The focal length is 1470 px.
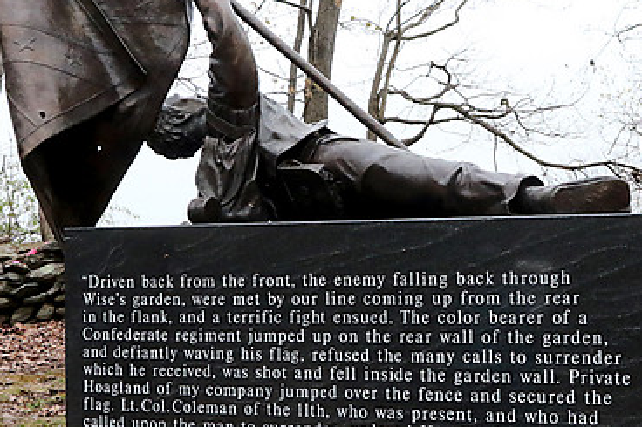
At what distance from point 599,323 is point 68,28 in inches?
93.7

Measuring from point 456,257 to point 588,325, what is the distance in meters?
0.51

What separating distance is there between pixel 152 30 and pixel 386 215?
3.84ft

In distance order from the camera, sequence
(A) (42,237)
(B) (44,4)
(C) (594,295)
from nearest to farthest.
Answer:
1. (C) (594,295)
2. (B) (44,4)
3. (A) (42,237)

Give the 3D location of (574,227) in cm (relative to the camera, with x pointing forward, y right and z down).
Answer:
(472, 82, 5)

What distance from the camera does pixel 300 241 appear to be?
17.0 ft

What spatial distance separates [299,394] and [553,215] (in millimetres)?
1083

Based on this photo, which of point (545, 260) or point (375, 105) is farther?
point (375, 105)

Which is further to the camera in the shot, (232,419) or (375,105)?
(375,105)

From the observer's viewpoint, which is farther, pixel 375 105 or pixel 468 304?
pixel 375 105

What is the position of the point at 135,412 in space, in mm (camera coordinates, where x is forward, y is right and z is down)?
(5439, -694, 742)

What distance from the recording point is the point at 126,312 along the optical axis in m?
5.49

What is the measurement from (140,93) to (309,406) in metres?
1.45

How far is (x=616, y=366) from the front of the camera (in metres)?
4.65

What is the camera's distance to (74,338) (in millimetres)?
5609

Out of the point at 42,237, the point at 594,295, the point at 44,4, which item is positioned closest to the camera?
the point at 594,295

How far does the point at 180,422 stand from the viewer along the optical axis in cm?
535

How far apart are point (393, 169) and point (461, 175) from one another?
27cm

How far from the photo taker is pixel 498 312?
483 centimetres

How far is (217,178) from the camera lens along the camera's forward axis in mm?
5602

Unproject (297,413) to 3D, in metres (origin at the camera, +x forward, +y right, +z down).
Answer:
(5.12, -0.08, 0.70)

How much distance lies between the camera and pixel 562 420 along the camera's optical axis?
15.5 ft

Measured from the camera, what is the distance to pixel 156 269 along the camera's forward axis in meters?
5.43
